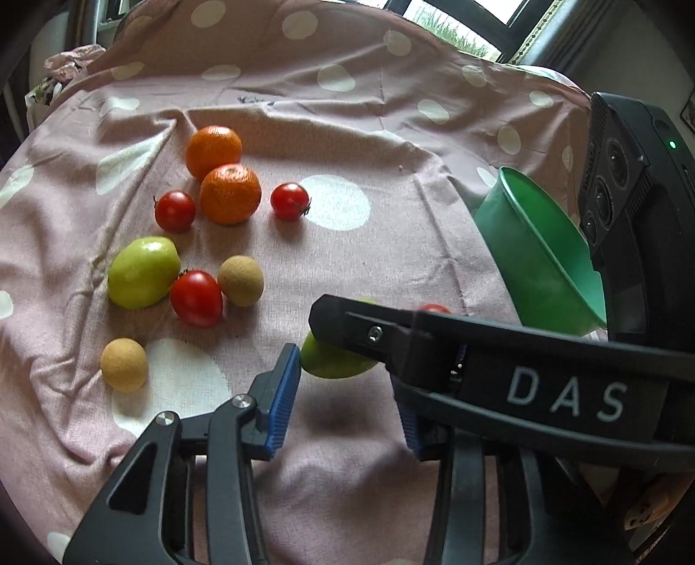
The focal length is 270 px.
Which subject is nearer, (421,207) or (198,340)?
(198,340)

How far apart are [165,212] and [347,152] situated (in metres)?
0.182

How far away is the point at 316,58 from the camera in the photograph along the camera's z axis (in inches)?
13.55

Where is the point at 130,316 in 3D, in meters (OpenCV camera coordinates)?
(-0.120, 0.017, 0.111)

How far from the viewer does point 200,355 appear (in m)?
0.122

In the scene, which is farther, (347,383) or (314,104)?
(314,104)

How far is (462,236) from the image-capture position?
0.702 ft

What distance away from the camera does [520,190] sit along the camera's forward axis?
10.65 inches

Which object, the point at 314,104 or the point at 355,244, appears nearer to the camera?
the point at 355,244

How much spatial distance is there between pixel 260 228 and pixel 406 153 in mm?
186

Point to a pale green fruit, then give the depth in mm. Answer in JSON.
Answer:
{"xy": [143, 271], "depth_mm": 105}

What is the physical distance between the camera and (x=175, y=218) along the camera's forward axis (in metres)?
0.140

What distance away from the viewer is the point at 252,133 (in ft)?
0.695

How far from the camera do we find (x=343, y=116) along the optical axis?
1.019 ft

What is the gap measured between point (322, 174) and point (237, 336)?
169 millimetres

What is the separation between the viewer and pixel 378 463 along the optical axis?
9.3 cm

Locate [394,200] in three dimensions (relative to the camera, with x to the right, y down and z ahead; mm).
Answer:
(44, -81, 244)

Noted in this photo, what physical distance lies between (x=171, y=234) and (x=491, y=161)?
56.1cm
